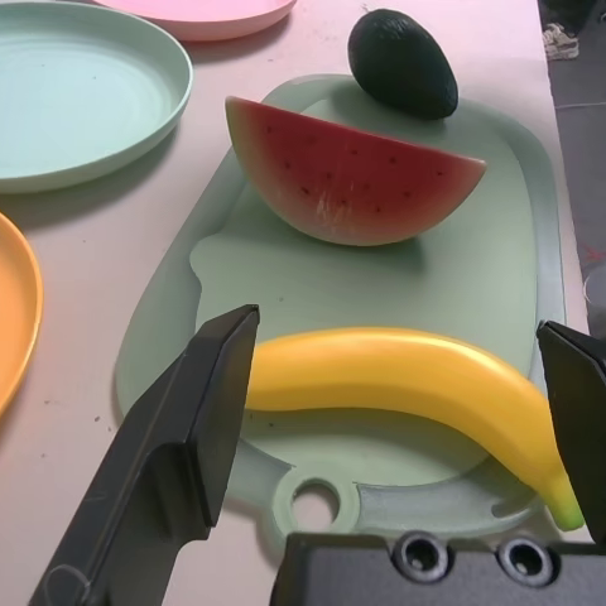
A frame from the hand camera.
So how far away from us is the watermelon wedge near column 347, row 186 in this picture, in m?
I'd estimate 0.252 m.
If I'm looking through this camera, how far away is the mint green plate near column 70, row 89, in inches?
Somewhere near 13.2 in.
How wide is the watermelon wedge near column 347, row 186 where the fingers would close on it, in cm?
Around 5.9 cm, I'd say.
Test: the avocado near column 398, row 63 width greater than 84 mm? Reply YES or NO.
NO
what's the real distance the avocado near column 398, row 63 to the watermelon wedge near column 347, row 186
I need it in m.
Around 0.145 m, point to point.
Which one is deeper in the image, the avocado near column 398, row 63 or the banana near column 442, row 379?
That's the avocado.
